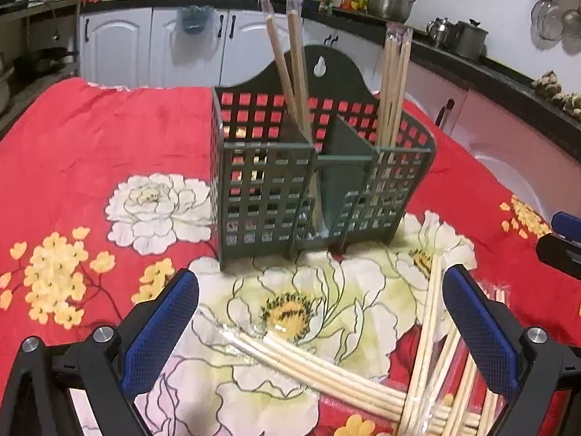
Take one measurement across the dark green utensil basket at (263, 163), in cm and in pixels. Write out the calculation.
Physical span ≈ 17.6 cm
Opposite edges: (306, 47), (332, 249)
Span in the image = sqrt((332 - 306)^2 + (249 - 47)^2) = 204 px
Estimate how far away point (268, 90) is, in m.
0.23
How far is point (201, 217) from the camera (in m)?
0.26
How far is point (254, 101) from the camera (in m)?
0.23
